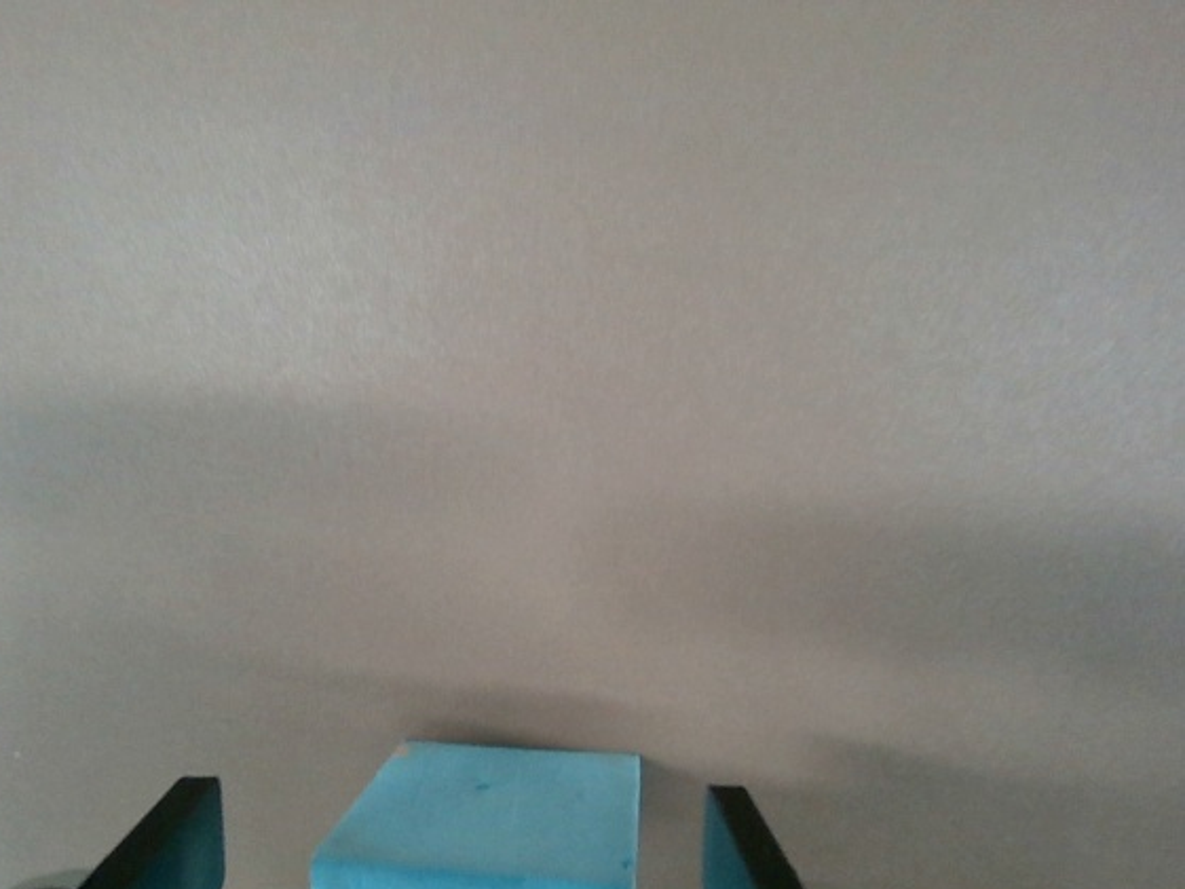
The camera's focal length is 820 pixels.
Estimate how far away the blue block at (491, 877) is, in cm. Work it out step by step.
Real size ≈ 6.1 cm
Opposite edges: (311, 877), (634, 877)
Apparent size = 634 - 311 = 323 px
Distance from the camera = focal length · real size / apparent size = 820 · 6.1 / 323 = 15.5 cm
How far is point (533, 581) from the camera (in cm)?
20.1
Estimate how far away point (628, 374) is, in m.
0.191
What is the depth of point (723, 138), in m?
0.181
